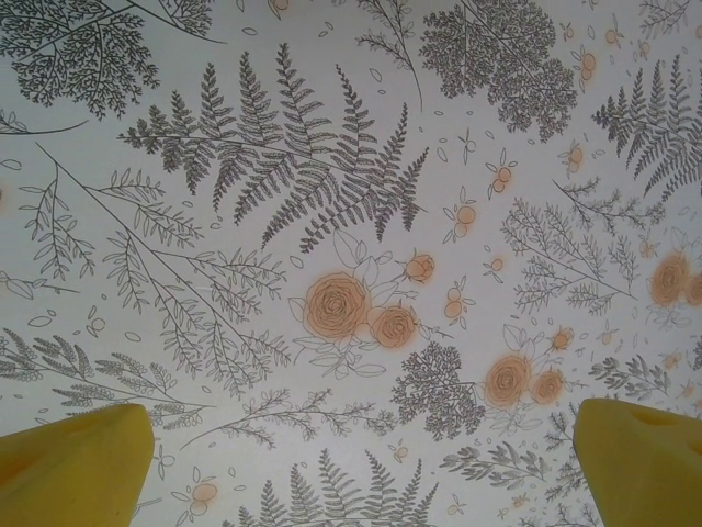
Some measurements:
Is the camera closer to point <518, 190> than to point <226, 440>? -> No
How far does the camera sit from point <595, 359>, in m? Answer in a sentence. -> Looking through the camera, point <595, 359> is about 0.337 m away.
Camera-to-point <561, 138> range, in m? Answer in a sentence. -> Measured from the camera, point <561, 138> is 0.283 m away.
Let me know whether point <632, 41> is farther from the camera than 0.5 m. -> No
